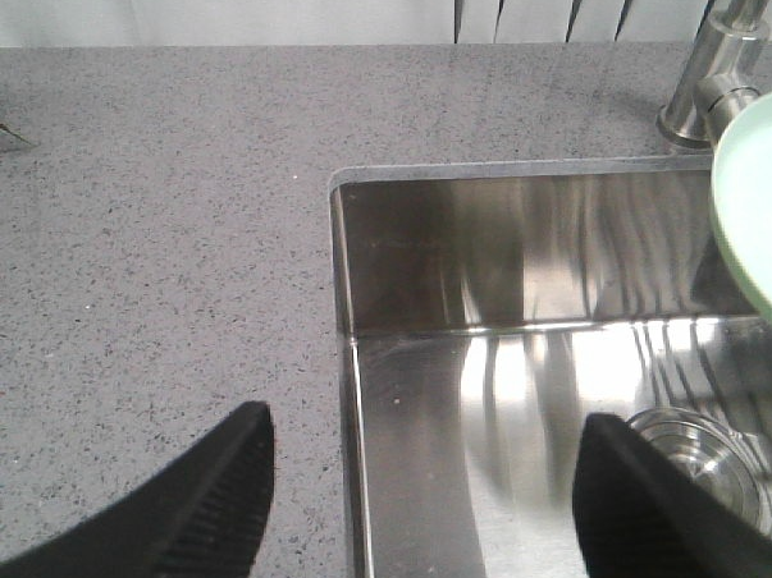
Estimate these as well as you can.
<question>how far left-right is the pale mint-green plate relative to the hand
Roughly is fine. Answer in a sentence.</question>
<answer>It's 223 mm right.</answer>
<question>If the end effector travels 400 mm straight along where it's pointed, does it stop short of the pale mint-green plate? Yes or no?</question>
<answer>No</answer>
